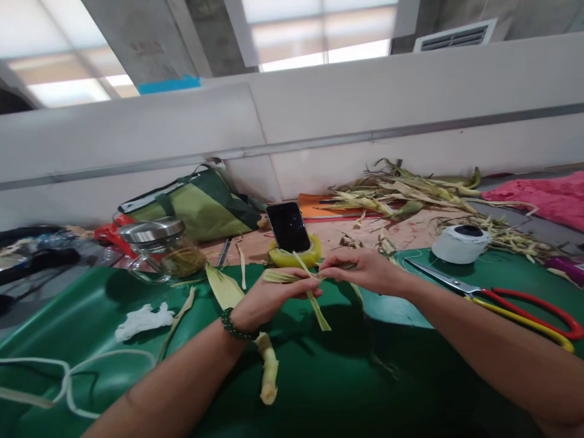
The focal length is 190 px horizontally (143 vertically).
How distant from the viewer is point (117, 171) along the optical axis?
595 millimetres

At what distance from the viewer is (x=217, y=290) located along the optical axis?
366 millimetres

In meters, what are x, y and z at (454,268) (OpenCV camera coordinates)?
(0.322, 0.130, 0.365)

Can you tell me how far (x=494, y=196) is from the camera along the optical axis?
1.855ft

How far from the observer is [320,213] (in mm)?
617

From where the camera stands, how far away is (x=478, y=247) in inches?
13.33

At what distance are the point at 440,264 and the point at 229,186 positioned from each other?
65.8cm

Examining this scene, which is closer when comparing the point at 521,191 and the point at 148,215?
the point at 148,215

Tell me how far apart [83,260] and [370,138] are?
1.025 meters

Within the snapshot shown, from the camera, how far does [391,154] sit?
2.134 ft

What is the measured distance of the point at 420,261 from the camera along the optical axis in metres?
0.391

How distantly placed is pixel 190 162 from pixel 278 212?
39.8cm

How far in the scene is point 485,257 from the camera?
1.237ft

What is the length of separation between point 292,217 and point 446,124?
63.6 cm

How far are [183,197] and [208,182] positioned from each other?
8.7 centimetres

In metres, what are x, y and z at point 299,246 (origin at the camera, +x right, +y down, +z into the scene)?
(0.017, 0.085, 0.432)

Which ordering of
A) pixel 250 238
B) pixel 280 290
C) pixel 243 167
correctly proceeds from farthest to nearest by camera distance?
pixel 243 167
pixel 250 238
pixel 280 290

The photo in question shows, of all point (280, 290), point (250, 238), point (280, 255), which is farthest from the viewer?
point (250, 238)

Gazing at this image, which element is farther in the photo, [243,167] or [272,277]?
[243,167]

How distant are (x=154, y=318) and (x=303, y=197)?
610 millimetres

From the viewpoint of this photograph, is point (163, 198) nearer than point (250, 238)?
Yes

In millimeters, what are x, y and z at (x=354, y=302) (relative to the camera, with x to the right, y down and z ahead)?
(110, 196, 327)

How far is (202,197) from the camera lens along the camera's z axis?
48.2cm
